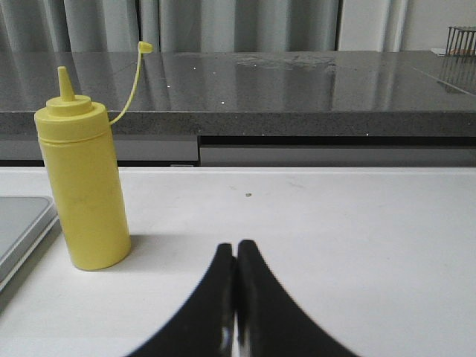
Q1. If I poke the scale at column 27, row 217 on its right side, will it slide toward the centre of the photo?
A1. no

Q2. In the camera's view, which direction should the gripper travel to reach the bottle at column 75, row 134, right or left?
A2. left

